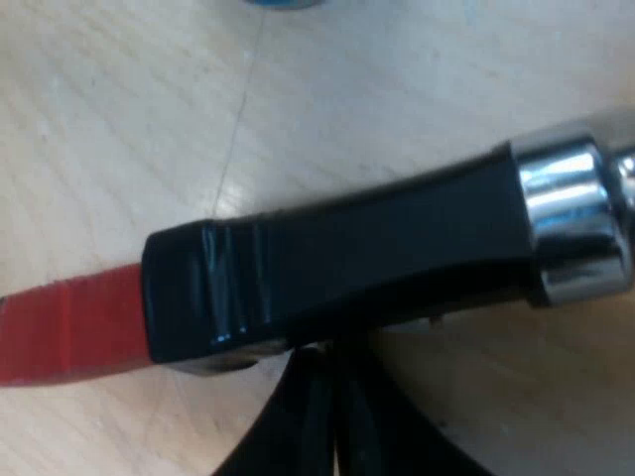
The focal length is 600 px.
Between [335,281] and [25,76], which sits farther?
[25,76]

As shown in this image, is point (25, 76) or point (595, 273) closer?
point (595, 273)

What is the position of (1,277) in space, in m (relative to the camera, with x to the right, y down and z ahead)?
(-0.088, 0.008, 0.166)

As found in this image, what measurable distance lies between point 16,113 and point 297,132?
82mm

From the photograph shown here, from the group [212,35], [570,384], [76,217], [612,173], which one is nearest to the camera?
[612,173]

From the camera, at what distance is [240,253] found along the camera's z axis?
0.354ft

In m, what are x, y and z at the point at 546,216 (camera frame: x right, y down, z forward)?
(0.031, -0.004, 0.085)

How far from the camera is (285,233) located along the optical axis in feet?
0.343

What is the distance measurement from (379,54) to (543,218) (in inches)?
1.93

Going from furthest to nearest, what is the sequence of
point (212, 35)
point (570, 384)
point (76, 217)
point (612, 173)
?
1. point (76, 217)
2. point (212, 35)
3. point (570, 384)
4. point (612, 173)

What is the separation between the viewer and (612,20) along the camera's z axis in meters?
0.098

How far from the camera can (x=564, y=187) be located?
85 mm

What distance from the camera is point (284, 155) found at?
126mm

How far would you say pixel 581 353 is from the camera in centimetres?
10.4

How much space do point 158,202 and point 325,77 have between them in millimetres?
50

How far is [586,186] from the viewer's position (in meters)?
0.084

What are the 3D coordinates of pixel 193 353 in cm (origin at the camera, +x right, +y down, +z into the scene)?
(-2.4, 1.9, 10.9)

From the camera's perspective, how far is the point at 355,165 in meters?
0.119

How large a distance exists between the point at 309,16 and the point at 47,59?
0.239ft

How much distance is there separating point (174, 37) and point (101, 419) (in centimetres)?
9.5

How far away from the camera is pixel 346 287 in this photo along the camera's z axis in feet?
0.324

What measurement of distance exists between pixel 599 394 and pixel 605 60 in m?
0.055

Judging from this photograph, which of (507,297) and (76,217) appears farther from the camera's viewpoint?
(76,217)
